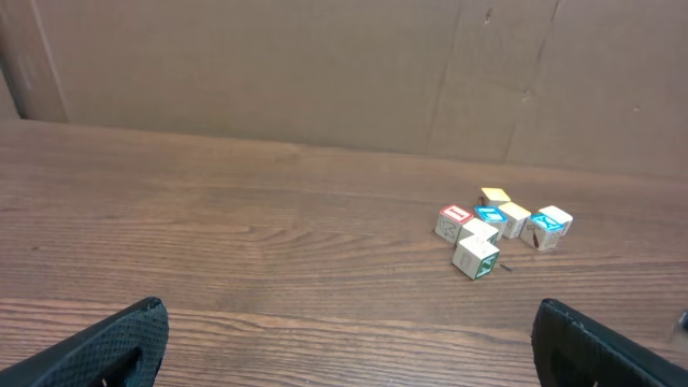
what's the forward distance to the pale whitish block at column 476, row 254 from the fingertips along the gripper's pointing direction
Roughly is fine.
~9 in.
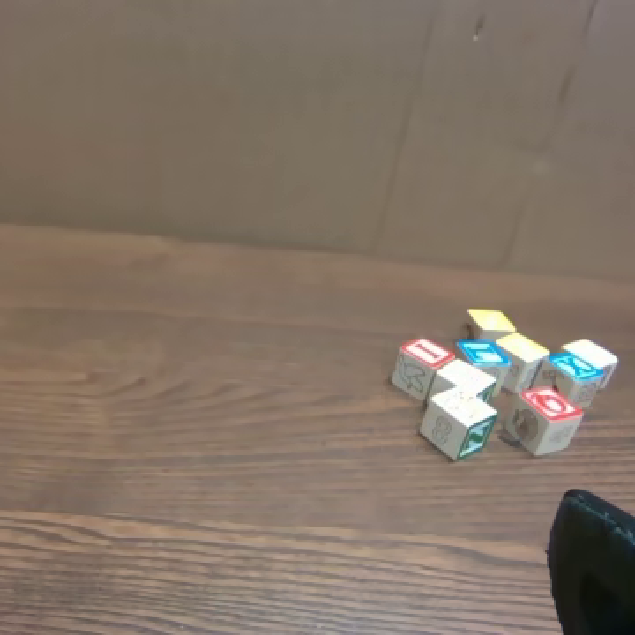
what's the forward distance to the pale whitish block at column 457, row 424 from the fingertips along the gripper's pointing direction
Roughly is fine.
~8 in.
